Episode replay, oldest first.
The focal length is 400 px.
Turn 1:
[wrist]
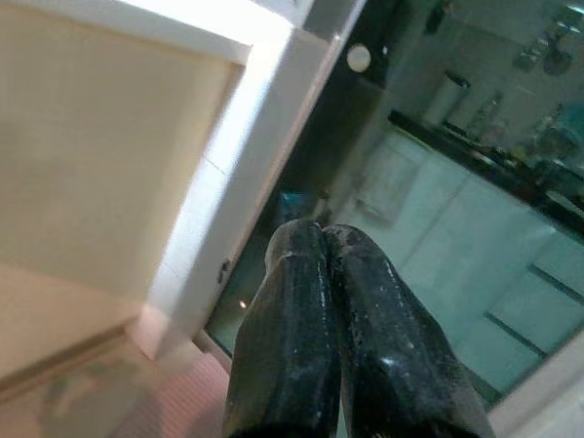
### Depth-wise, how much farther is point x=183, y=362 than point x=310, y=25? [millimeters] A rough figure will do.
about 329 millimeters

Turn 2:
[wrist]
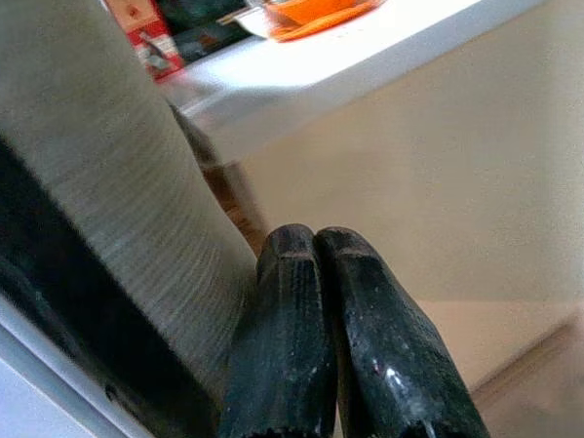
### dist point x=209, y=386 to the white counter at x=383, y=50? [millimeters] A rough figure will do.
about 357 millimeters

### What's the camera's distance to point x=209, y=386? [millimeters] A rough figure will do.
about 83 millimeters

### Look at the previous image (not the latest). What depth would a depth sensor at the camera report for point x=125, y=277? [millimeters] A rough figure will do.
about 852 millimeters

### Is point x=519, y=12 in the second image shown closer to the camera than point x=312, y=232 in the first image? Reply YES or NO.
NO

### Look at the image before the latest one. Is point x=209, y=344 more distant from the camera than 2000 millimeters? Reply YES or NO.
NO

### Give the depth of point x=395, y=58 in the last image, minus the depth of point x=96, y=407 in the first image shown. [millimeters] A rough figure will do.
-464 millimeters

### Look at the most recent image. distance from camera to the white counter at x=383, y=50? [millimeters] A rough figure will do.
about 365 millimeters

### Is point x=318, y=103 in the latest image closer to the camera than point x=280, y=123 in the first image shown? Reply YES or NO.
YES

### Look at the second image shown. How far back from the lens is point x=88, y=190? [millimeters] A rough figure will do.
about 66 millimeters

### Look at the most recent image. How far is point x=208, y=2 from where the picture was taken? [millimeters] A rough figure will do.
about 815 millimeters

